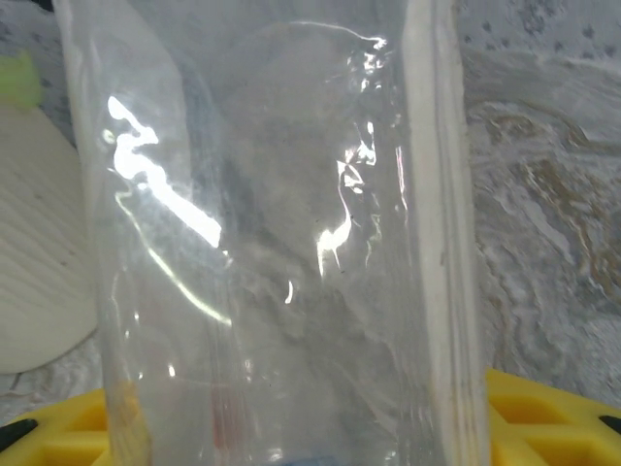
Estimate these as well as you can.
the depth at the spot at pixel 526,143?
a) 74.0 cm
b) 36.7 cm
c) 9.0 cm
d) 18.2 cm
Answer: b
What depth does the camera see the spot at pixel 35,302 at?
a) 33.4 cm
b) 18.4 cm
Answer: a
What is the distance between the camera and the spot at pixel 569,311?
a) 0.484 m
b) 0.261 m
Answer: b
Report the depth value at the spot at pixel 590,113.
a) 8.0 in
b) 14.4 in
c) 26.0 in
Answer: b
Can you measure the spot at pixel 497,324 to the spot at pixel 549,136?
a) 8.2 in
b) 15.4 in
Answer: a
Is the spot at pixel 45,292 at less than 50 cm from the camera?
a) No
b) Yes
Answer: b
